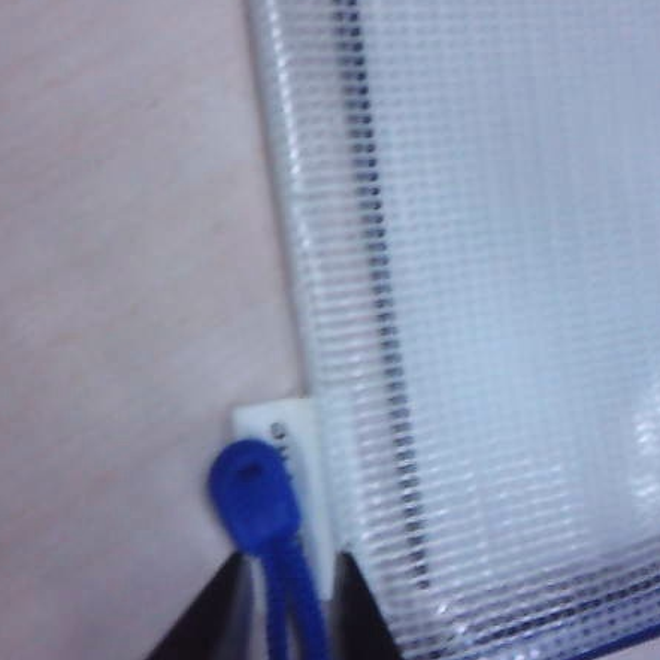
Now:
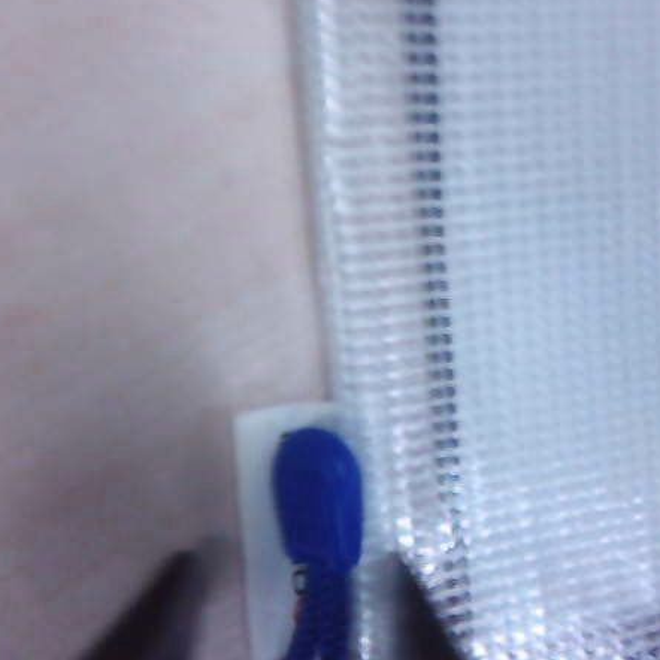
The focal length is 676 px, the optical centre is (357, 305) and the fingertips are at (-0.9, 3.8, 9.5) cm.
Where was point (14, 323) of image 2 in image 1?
[54, 345]
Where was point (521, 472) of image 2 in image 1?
[463, 448]
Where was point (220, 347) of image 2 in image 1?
[216, 357]
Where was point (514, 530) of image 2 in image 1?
[462, 495]
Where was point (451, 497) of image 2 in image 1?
[410, 470]
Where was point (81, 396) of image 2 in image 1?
[109, 400]
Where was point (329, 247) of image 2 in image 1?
[299, 275]
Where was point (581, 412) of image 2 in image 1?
[507, 399]
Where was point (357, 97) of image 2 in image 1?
[315, 163]
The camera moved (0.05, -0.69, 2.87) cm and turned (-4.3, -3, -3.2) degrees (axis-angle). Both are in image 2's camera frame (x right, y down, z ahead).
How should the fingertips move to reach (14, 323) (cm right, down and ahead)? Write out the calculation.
In image 1: (54, 345)
Lens distortion: small
With the camera's turn undone = (54, 345) rotated by (4.3, 3, 3.2) degrees = (95, 278)
Shift in x = 95 − 14 = 81 px
Pixels from centre = 95 − 357 = -262 px
Depth = (focal length × move right − pixels from centre × move ahead) / shift = (676 × 0.05 − (-262) × 2.87) / 81 = (33.8 − (-751.94)) / 81 = 785.74 / 81 = 9.7 cm
Right of the camera = (x − centre x) × depth / focal length = (14 − 357) × 9.7 / 676 = -4.9 cm
Down from the camera = (y − centre y) × depth / focal length = (323 − 305) × 9.7 / 676 = 0.3 cm
Offset = (right, down, depth) − fingertips = (-4.9, 0.3, 9.7) − (-0.9, 3.8, 9.5) = (-4.0, -3.5, 0.2) cm
Would closing now pinch that exact spot? no
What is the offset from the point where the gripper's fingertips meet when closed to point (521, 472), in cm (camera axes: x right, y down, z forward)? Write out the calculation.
In image 1: (463, 448)
Lens distortion: small
With the camera's turn undone = (463, 448) rotated by (4.3, 3, 3.2) degrees = (491, 403)
Shift in y = 403 − 472 = -69 px
Pixels from centre = 403 − 305 = 98 px
Depth = (focal length × move down − pixels from centre × move ahead) / shift = (676 × (-0.69) − 98 × 2.87) / (-69) = (-466.44 − 281.26) / (-69) = -747.7 / (-69) = 10.8 cm
Right of the camera = (x − centre x) × depth / focal length = (521 − 357) × 10.8 / 676 = 2.6 cm
Down from the camera = (y − centre y) × depth / focal length = (472 − 305) × 10.8 / 676 = 2.7 cm
Offset = (right, down, depth) − fingertips = (2.6, 2.7, 10.8) − (-0.9, 3.8, 9.5) = (3.5, -1.1, 1.3) cm
Would closing now pinch that exact spot? no
